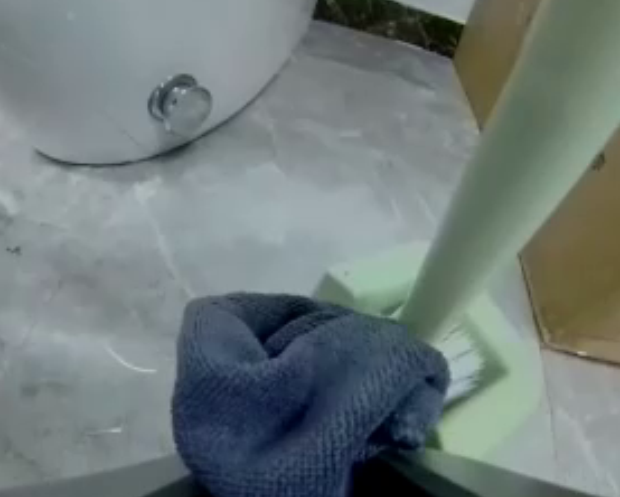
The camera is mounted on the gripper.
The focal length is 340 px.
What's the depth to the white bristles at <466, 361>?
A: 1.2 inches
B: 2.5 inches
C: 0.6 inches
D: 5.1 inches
D: 5.1 inches
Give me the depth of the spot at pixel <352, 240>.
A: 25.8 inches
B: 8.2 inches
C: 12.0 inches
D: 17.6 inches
C: 12.0 inches
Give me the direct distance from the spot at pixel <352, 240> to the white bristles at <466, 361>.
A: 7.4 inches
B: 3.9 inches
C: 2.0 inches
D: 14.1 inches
A: 7.4 inches
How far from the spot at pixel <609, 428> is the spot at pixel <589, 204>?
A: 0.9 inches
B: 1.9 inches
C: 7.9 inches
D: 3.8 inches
C: 7.9 inches
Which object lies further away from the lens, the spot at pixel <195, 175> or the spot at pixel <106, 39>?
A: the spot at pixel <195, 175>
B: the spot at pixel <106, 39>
A: the spot at pixel <195, 175>
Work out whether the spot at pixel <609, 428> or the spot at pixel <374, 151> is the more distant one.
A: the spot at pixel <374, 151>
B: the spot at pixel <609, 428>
A: the spot at pixel <374, 151>
